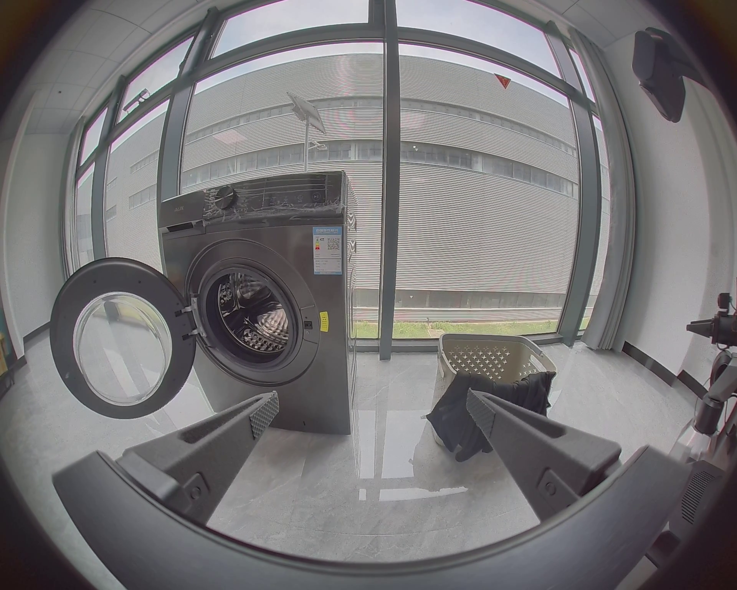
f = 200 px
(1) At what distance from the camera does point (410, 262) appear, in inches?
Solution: approx. 43.9 in
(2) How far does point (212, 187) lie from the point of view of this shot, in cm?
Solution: approx. 40.1 cm
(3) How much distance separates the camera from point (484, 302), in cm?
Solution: approx. 118.6 cm
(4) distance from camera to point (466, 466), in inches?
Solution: approx. 19.6 in
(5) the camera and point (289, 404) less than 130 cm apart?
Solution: yep
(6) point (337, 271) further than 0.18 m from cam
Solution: yep
